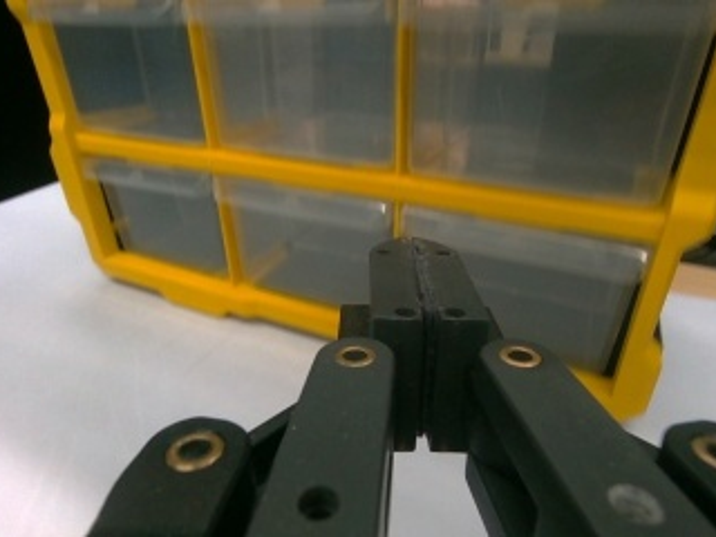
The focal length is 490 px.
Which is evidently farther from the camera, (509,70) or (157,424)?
(157,424)

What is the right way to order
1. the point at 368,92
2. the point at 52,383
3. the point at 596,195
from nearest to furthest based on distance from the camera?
the point at 596,195
the point at 368,92
the point at 52,383

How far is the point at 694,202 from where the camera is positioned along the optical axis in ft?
0.604

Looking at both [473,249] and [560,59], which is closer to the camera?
[560,59]

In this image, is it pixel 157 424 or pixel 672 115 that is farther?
pixel 157 424

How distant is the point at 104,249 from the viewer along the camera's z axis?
1.249 feet

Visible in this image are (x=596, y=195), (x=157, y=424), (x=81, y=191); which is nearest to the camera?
(x=596, y=195)

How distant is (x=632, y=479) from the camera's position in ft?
0.165

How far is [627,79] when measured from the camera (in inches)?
7.24

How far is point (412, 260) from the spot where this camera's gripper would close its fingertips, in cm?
0.9

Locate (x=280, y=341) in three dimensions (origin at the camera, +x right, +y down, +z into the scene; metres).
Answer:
(-0.051, 0.048, 0.325)

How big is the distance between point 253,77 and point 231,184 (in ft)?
0.215

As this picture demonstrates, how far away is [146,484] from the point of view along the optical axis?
53 millimetres

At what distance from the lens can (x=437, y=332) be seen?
0.082m

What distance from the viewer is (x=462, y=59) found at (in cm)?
20.8

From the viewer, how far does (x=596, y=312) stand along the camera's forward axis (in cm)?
23.1

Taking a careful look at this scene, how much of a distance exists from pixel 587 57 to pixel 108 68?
27.3 cm

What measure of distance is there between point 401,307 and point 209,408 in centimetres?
22.3

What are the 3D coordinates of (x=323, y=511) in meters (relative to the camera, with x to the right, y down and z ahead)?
(-0.004, 0.025, 0.050)

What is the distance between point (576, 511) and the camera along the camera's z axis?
0.155ft

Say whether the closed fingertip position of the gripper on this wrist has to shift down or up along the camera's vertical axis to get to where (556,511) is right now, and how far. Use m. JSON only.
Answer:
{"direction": "down", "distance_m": 0.020}

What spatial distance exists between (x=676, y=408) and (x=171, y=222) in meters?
0.336

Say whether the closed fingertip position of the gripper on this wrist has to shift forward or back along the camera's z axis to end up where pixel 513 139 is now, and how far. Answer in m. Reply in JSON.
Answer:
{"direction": "forward", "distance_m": 0.102}

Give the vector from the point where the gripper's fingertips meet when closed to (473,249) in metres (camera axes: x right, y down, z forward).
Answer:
(0.047, -0.016, 0.134)

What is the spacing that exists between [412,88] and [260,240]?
0.466 ft

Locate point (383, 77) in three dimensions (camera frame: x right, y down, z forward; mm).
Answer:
(12, -89, 226)

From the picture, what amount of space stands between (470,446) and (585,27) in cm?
17.1
